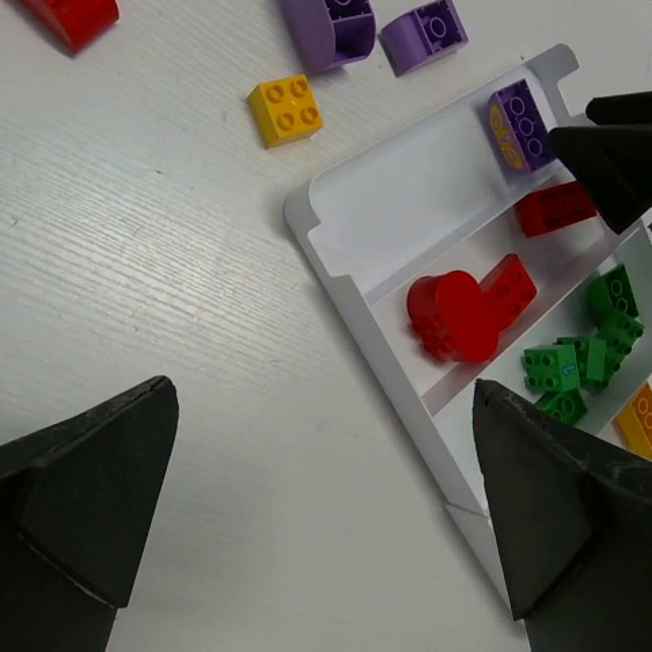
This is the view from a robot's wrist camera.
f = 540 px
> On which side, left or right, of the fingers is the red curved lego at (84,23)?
Left.
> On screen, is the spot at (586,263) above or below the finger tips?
Above.
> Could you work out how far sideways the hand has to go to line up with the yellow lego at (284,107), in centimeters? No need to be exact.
Left 3 centimeters.
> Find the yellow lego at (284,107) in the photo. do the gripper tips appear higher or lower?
Lower.
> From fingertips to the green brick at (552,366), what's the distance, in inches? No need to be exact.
11 inches.
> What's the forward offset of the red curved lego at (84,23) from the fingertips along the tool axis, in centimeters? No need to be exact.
20 centimeters.
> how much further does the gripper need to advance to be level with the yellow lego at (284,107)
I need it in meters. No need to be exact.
0.21 meters.
